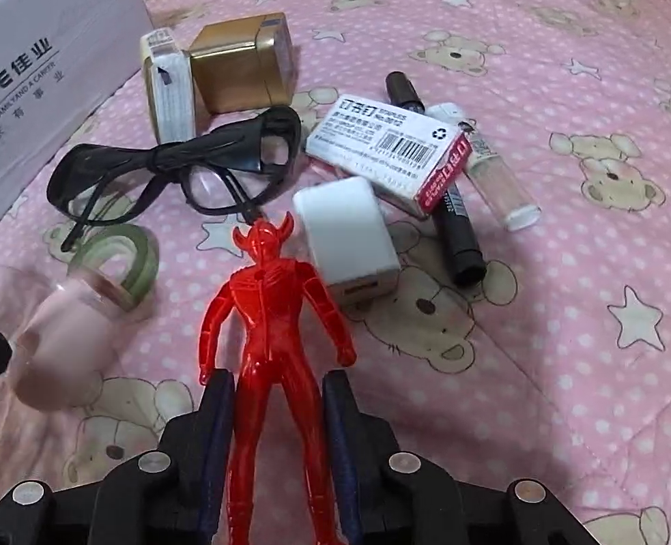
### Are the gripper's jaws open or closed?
The jaws are open, with a gap between them.

### How far is the green tape roll at 118,258 located from the pink bear-print bedcover at 585,367, in centimetres?
20.4cm

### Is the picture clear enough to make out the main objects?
Yes, the main objects are easy to make out, though the image is a little soft.

### depth check: the gold box at 240,59 beyond the white charger at 349,236? True or false?
true

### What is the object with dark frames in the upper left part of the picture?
It is a pair of black glasses.

